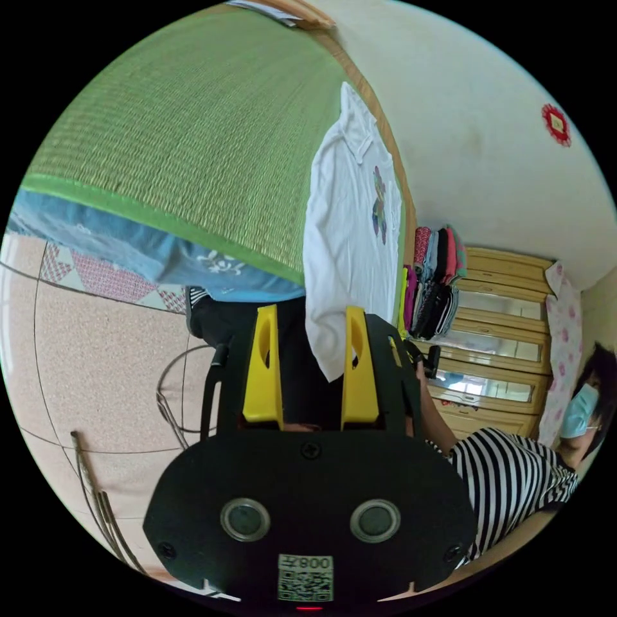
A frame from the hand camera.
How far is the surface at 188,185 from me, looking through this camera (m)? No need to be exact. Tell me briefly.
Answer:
0.10 m.
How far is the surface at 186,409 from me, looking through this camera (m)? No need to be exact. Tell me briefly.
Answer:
0.60 m.
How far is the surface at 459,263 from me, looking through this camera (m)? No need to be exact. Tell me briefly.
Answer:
1.12 m.
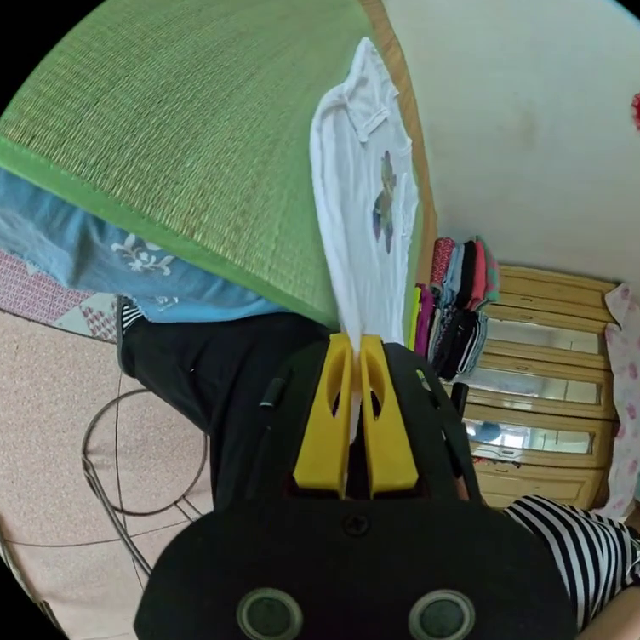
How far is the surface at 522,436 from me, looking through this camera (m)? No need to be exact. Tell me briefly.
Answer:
1.17 m.
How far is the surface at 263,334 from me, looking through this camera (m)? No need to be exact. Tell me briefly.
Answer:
0.26 m.
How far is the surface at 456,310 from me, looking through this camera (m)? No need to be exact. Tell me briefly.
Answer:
1.30 m.
